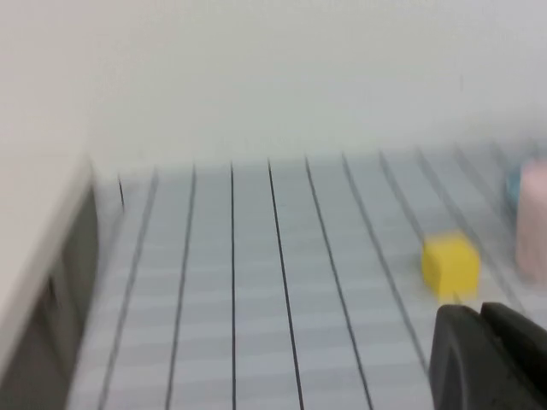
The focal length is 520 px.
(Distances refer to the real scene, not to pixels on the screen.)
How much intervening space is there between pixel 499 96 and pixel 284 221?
35.9 centimetres

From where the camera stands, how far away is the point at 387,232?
0.589 m

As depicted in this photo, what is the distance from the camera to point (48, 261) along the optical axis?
553 mm

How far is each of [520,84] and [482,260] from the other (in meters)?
0.310

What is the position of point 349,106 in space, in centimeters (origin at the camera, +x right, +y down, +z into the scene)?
(10.0, -14.3, 71.0)

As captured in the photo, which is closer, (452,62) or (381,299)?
(381,299)

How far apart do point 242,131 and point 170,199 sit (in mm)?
138

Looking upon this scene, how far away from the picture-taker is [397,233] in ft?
1.926

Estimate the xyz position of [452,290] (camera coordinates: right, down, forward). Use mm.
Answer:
(165, 75, 489)

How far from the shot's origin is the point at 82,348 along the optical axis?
460 millimetres

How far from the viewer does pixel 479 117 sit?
0.736 meters

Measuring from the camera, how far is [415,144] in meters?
0.749

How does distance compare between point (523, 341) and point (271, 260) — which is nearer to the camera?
point (523, 341)

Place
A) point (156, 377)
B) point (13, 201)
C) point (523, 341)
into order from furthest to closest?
point (13, 201) → point (156, 377) → point (523, 341)

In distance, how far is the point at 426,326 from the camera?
46.1cm

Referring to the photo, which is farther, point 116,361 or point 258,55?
point 258,55

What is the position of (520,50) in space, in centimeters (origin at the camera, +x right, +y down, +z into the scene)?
(32.3, -21.1, 69.0)

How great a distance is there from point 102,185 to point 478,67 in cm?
53.6

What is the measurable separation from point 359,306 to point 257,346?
10.5 cm

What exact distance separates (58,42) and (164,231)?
0.265m

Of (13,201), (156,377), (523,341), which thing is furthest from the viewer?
(13,201)

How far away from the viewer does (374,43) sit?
0.667 m

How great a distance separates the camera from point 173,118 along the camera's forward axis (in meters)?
0.699
